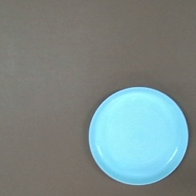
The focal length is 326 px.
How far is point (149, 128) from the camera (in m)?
0.625
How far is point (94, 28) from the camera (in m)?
0.613
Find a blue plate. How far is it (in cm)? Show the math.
Pixel: (137, 135)
Opposite edges: (89, 136), (188, 136)
Apparent size = 188 − 89 = 99 px
Actual size ≈ 18.9 cm
Distance from the camera = focal length × actual size ÷ apparent size = 326 × 18.9 ÷ 99 = 62.2 cm
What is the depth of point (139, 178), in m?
0.632
